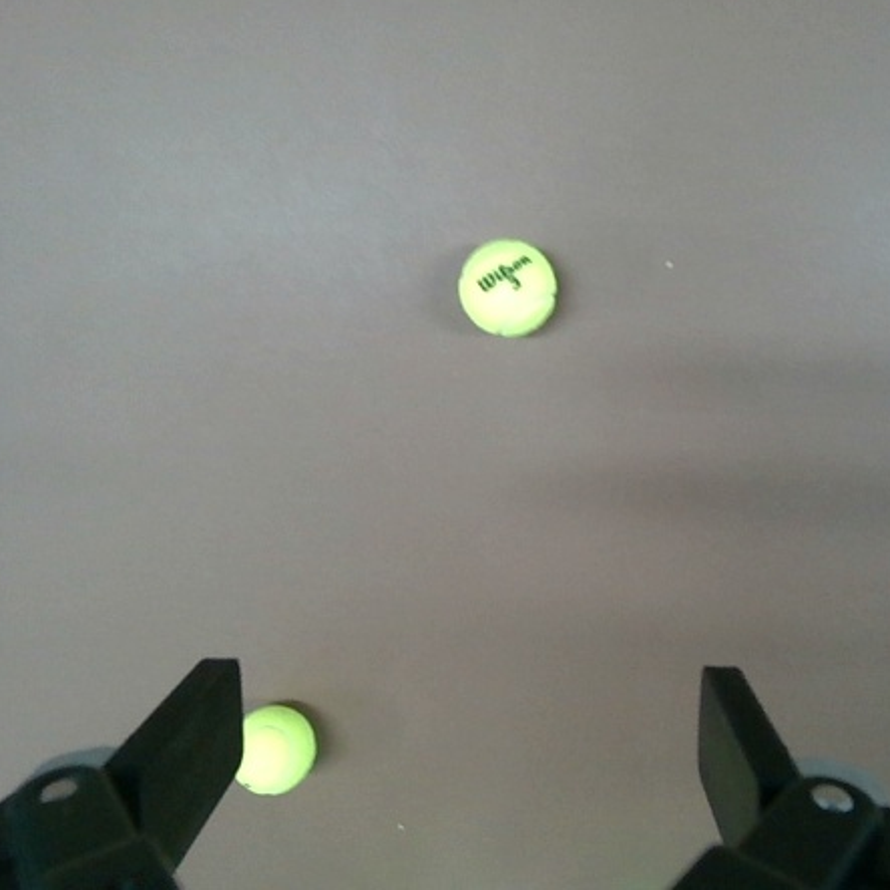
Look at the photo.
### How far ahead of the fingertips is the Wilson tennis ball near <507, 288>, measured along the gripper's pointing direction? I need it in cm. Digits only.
38.4

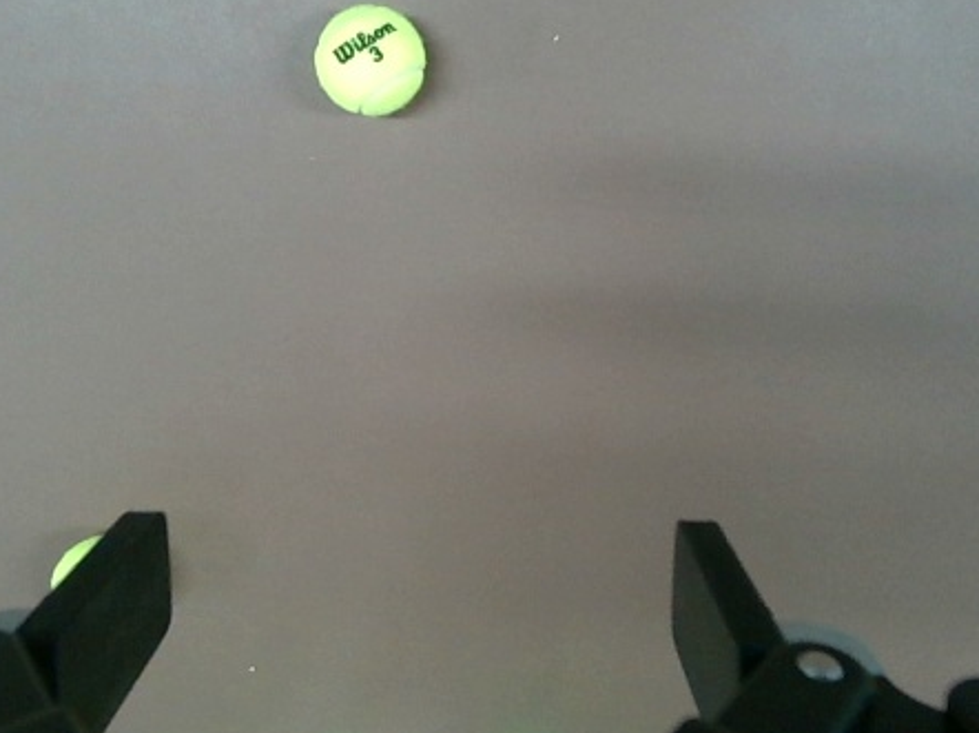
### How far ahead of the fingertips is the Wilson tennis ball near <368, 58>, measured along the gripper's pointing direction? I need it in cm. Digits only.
36.5

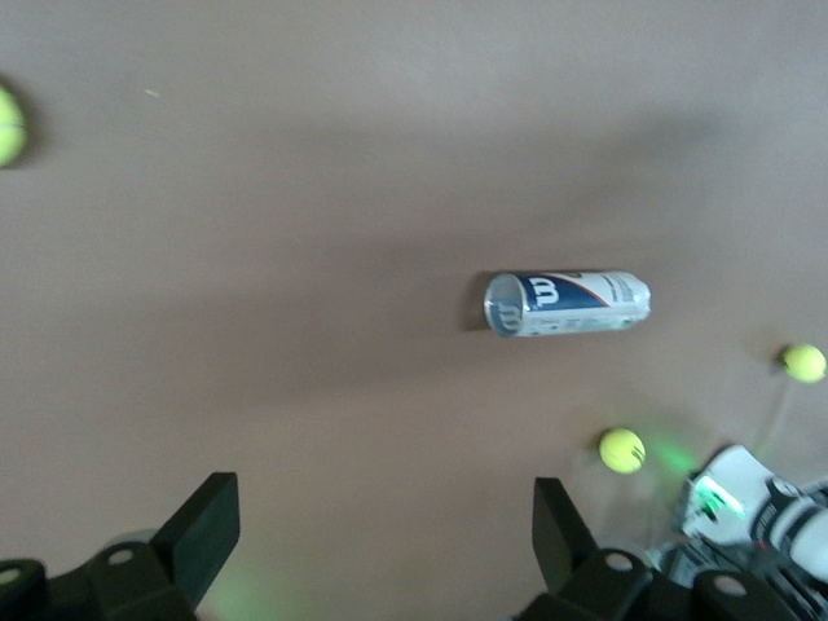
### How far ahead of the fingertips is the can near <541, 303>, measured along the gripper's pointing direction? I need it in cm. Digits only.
40.6

